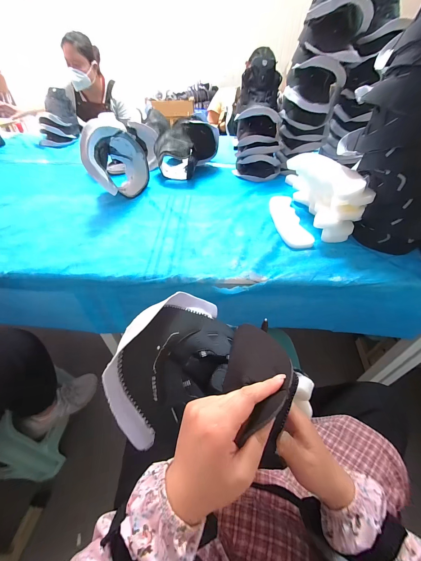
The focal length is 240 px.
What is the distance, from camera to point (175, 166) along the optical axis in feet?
3.211

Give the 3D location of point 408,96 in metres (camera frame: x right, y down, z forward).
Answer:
(0.342, -0.318, 0.408)

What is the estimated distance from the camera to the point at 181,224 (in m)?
0.704

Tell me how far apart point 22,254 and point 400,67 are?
88.0cm

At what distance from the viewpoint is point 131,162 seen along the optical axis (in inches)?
33.33

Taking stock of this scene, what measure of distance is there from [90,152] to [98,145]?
0.042m

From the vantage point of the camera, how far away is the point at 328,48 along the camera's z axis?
713 millimetres

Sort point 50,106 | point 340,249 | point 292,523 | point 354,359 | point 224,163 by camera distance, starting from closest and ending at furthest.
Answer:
point 292,523, point 340,249, point 224,163, point 50,106, point 354,359

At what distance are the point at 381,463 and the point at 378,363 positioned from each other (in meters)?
0.497

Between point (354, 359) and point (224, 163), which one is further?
point (354, 359)

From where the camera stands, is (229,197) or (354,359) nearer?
(229,197)

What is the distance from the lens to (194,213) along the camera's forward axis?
0.748m

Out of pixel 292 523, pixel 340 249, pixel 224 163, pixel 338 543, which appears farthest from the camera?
pixel 224 163

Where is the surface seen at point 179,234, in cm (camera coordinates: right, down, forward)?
(-8.8, -13.0, 67.0)

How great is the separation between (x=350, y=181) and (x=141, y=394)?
620 mm

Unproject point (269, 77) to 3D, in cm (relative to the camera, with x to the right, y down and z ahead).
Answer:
(20.2, -69.6, 80.9)

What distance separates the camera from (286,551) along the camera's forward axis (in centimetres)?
27.8

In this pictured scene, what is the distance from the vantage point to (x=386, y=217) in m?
0.556

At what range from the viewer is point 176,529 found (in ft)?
0.634

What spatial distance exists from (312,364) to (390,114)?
150.8 centimetres

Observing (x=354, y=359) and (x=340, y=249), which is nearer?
(x=340, y=249)

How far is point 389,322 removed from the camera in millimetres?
654

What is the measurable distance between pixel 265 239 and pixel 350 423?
45.6 centimetres
